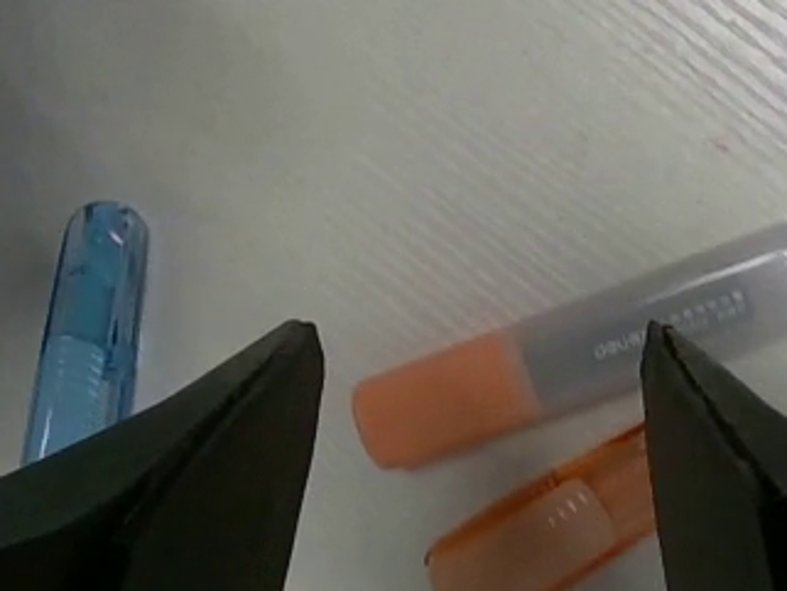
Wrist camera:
Operator: can u tell if the orange marker seen at (550, 535) is left or right of gripper
a: left b: right
Robot: b: right
Operator: The light blue pen seen at (87, 376) on the left side of the tool?
a: Yes b: No
Robot: a: Yes
